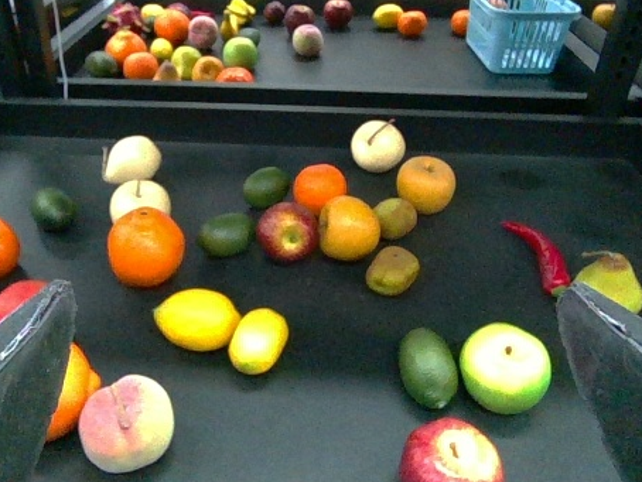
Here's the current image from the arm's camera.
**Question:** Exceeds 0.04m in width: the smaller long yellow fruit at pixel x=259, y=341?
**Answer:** yes

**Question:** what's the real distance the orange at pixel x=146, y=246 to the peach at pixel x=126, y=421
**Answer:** around 0.24m

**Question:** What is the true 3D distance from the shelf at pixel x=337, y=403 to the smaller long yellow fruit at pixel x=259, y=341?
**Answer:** around 0.10m

